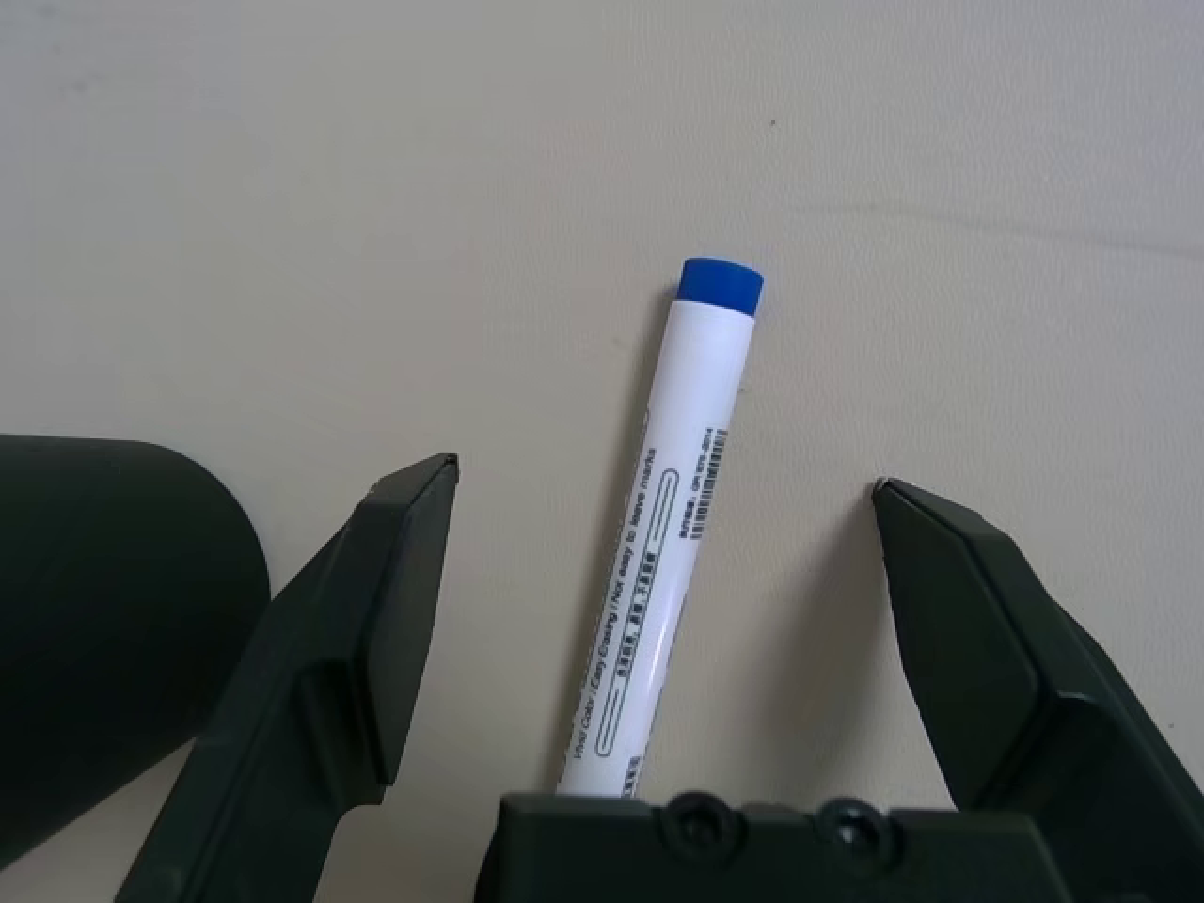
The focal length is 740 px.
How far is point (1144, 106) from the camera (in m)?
0.123
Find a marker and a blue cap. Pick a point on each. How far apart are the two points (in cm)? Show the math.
Marker: pixel (708, 330), depth ≈ 12.5 cm
Blue cap: pixel (721, 283), depth ≈ 12.4 cm
Difference across the image ≈ 0.8 cm
Depth difference = 12.5 - 12.4 = 0.1 cm
Straight-line distance = sqrt(difference across the image^2 + depth difference^2) = sqrt(0.8^2 + 0.1^2) = 0.8 cm
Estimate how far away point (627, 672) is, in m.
0.130
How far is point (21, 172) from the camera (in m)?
0.155
